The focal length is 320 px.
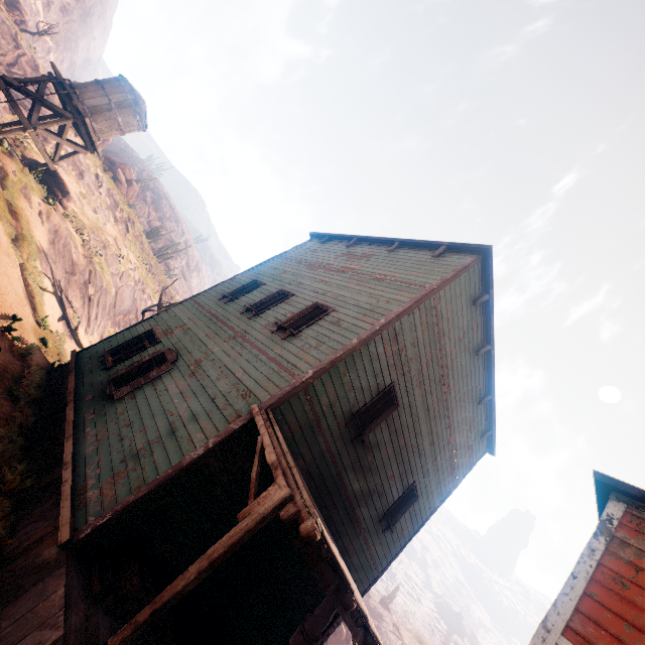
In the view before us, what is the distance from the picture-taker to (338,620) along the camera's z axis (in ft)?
27.9

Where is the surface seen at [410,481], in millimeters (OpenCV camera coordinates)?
(2621, 4718, 9586)

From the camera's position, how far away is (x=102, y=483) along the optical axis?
17.4ft

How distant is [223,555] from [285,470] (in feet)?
3.96

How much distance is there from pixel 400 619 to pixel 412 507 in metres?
74.5

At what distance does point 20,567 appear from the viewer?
437 centimetres

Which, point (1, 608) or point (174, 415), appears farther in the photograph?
point (174, 415)

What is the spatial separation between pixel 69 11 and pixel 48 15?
6.16 meters

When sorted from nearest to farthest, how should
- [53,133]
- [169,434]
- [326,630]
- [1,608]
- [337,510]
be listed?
[1,608]
[169,434]
[337,510]
[326,630]
[53,133]

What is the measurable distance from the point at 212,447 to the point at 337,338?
10.7 feet

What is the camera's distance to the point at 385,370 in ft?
24.7

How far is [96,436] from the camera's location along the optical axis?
253 inches

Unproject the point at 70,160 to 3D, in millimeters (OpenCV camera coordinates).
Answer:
(-20451, -13103, 26125)

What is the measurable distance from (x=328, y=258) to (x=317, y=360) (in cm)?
611

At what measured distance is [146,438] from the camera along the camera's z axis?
598cm

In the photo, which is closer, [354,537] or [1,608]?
[1,608]

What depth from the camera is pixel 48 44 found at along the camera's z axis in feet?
185

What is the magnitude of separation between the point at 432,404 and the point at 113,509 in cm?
765

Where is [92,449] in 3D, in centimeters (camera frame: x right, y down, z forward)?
(-437, 242, 612)

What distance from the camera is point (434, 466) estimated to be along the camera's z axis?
1027cm

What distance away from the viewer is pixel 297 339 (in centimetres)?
755

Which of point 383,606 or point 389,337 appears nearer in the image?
point 389,337

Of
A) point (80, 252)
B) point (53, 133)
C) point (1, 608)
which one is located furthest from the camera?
point (80, 252)
